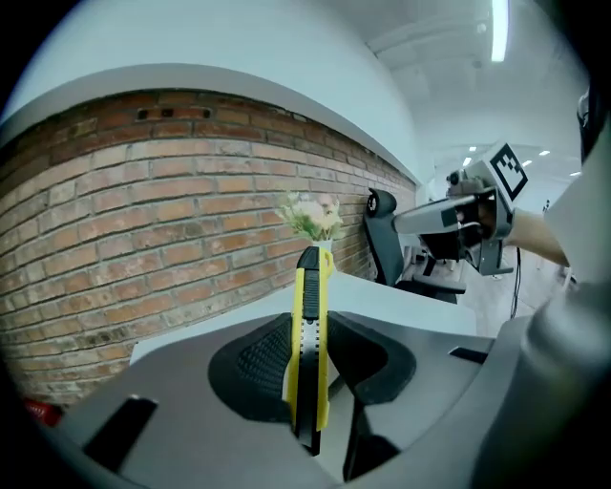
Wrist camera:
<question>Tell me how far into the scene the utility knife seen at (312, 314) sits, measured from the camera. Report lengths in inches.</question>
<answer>I'd say 3.8 in.</answer>
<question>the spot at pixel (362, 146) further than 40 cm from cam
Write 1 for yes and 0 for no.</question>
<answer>1</answer>
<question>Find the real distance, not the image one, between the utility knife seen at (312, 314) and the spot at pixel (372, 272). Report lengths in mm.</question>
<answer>I'd say 1107 mm.</answer>
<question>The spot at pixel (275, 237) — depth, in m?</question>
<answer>Its depth is about 0.496 m.</answer>
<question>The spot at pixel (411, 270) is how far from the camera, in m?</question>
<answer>It's roughly 1.909 m from the lens.</answer>
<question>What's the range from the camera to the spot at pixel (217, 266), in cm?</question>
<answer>It's about 37.8 cm away.</answer>
